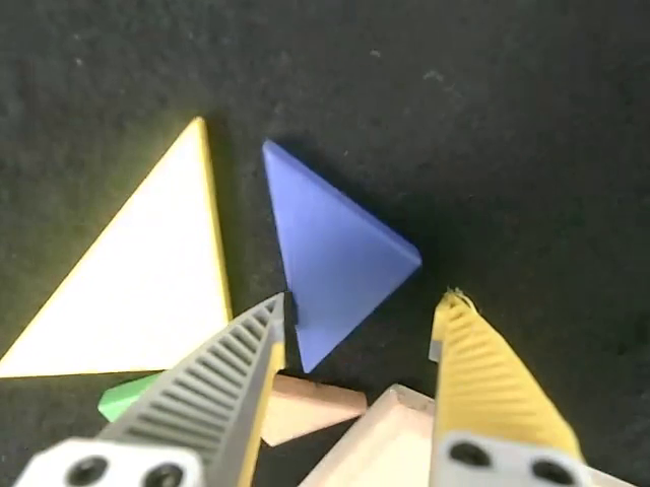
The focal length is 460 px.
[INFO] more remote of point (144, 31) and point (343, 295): point (343, 295)
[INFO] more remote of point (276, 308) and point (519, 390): point (276, 308)
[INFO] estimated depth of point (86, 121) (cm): 10
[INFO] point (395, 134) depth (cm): 11
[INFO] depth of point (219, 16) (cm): 9
